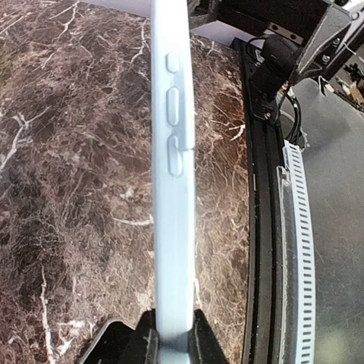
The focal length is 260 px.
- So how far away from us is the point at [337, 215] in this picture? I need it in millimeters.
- About 431 millimeters.
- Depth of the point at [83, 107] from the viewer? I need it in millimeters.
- 343 millimeters or so.
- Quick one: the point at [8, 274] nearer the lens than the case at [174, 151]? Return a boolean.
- false
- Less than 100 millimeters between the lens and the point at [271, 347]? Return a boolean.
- false
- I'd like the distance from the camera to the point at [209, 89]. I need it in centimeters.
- It's about 46.2 centimeters away.
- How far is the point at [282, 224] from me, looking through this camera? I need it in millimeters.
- Looks like 370 millimeters.
